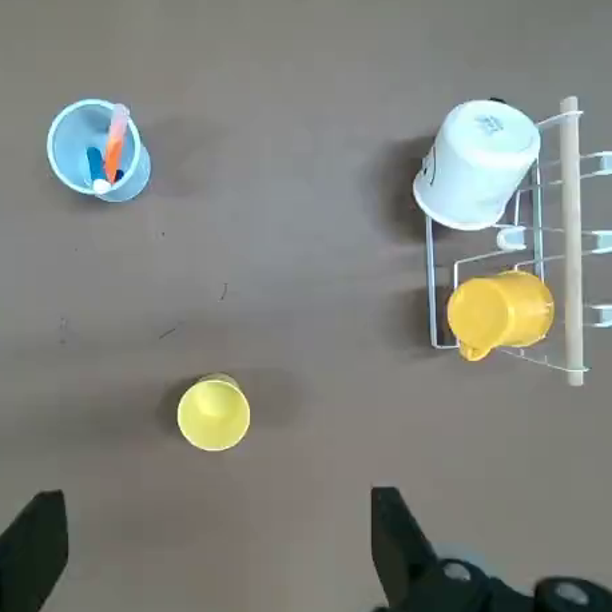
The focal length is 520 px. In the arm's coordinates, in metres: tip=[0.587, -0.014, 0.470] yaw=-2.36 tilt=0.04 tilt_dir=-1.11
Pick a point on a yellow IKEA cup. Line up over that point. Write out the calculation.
Yellow IKEA cup: at (507, 308)
Going straight down, the gripper lands at: (241, 324)
Error right in the image ≈ 0.237 m
Error up in the image ≈ 0.031 m
Image right, in the arm's axes = (cos(yaw), sin(yaw)) = (cos(-2.36), sin(-2.36)) = (-0.710, -0.704)
Image up, in the arm's axes = (-sin(yaw), cos(yaw)) = (0.704, -0.710)
Move = error right · image right + error up · image up = 0.237 · (-0.710, -0.704) + 0.031 · (0.704, -0.710) = (-0.146, -0.189) m
Target = tip + move = (0.587, -0.014) + (-0.146, -0.189) = (0.441, -0.203) m
Length of the move = √((-0.146)² + (-0.189)²) = 0.239 m
Lined up already (within 0.02 m)? 0.239 ≥ 0.02, so no
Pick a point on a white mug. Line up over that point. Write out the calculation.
White mug: at (485, 147)
Going straight down, the gripper lands at: (241, 324)
Error right in the image ≈ 0.216 m
Error up in the image ≈ 0.171 m
Image right, in the arm's axes = (cos(yaw), sin(yaw)) = (cos(-2.36), sin(-2.36)) = (-0.710, -0.704)
Image up, in the arm's axes = (-sin(yaw), cos(yaw)) = (0.704, -0.710)
Move = error right · image right + error up · image up = 0.216 · (-0.710, -0.704) + 0.171 · (0.704, -0.710) = (-0.033, -0.273) m
Target = tip + move = (0.587, -0.014) + (-0.033, -0.273) = (0.554, -0.287) m
Length of the move = √((-0.033)² + (-0.273)²) = 0.275 m
Lined up already (within 0.02 m)? 0.275 ≥ 0.02, so no
